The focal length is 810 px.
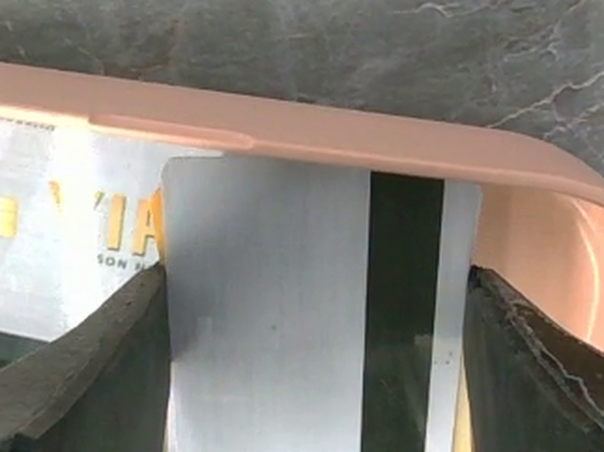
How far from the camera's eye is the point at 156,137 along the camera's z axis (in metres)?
0.130

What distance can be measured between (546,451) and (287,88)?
0.095m

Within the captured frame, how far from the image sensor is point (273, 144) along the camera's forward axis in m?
0.133

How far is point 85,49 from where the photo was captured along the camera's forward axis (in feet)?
0.541

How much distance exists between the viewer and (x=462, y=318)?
15.0 centimetres

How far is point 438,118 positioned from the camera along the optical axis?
0.164 meters

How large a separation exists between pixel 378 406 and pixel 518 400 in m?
0.055

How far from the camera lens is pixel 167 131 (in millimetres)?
131

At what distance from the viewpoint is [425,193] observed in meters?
0.142

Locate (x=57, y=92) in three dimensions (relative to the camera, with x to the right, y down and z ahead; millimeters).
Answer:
(-42, -23, 141)

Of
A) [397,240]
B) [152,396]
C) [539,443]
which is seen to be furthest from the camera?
[397,240]

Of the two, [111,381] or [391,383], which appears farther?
[391,383]

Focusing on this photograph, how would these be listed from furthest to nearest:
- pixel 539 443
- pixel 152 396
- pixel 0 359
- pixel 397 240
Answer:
pixel 0 359
pixel 397 240
pixel 152 396
pixel 539 443

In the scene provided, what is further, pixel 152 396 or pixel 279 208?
pixel 279 208

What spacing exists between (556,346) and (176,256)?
0.076 metres

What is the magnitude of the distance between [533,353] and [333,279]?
0.175 ft

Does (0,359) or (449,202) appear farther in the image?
(0,359)

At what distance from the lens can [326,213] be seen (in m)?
0.146

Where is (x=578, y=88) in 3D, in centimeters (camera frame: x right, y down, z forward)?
(5.6, -2.8, 15.9)

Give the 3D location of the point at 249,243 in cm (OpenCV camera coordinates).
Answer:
(-0.9, 0.3, 15.0)

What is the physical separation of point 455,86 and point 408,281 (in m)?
0.042

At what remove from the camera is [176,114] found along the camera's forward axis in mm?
139

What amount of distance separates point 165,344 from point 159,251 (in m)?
0.030
